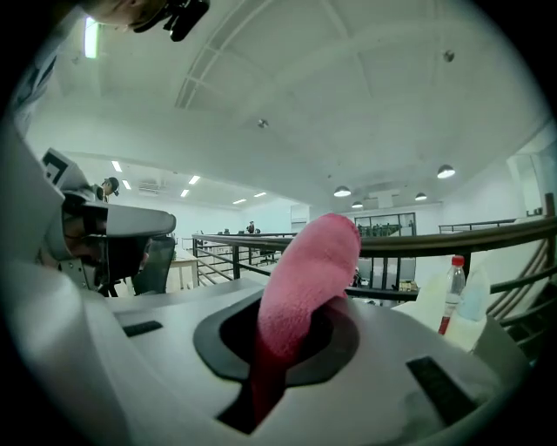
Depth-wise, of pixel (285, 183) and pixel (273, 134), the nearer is pixel (273, 134).
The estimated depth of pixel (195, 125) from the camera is 6.3 feet.
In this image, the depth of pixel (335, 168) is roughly 14.5 feet.
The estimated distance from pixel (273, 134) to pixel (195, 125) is 6.2 feet.
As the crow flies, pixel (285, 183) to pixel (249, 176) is 4.2 feet.
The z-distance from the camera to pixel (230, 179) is 8.6 feet.
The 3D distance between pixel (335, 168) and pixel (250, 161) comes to 10.4 feet.
